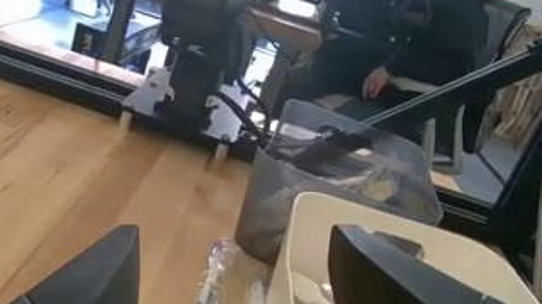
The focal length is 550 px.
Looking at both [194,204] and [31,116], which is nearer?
[194,204]

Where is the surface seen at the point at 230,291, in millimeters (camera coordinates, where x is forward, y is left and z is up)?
(373, 29, -94)

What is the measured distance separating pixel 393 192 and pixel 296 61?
4.871ft

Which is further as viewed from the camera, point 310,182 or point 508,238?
point 508,238

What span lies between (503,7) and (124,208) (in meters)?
2.088

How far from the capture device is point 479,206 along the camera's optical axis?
65.1 cm

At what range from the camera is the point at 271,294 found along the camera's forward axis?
35.3 centimetres

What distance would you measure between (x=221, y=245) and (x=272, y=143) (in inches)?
6.32

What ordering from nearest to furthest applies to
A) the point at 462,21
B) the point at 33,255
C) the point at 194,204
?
the point at 33,255 → the point at 194,204 → the point at 462,21

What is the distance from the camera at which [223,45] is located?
0.557m

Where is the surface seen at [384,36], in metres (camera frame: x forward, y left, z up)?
(1.964, -0.384, 0.399)

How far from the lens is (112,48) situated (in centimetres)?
194.1

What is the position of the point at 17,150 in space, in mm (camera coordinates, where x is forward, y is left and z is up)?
(446, 217, 1)

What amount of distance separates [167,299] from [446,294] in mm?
286

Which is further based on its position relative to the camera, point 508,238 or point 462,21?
point 462,21

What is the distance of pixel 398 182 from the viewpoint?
53.2 cm

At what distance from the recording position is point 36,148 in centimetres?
45.9

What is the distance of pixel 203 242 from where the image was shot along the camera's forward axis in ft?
1.371

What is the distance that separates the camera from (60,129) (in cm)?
51.2

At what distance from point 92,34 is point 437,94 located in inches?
84.52

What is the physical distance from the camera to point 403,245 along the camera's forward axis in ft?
1.230

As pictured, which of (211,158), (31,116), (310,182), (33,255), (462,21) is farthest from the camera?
(462,21)

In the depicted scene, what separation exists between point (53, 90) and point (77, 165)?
165 millimetres
